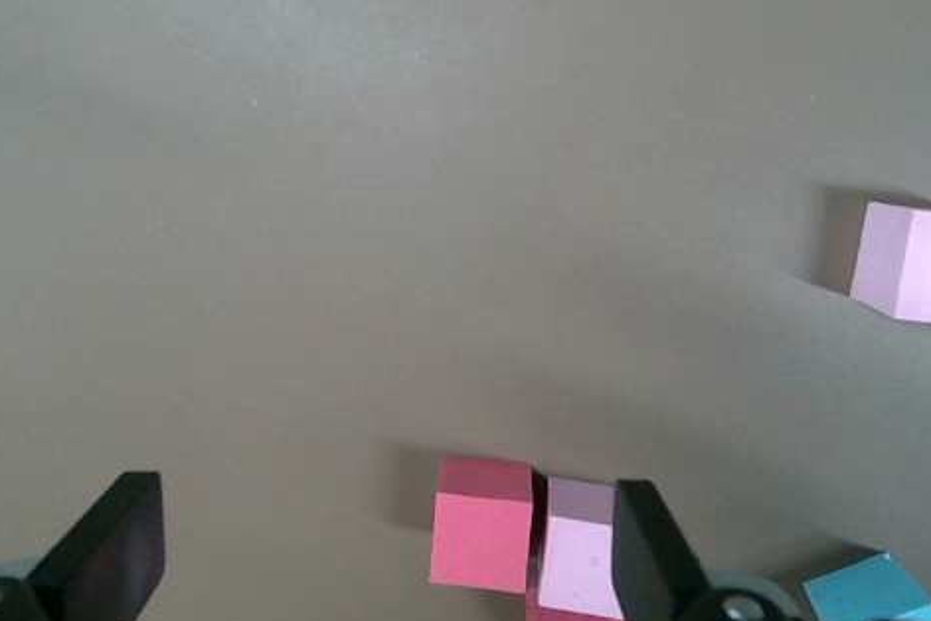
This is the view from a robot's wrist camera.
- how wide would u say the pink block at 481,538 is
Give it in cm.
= 5.8
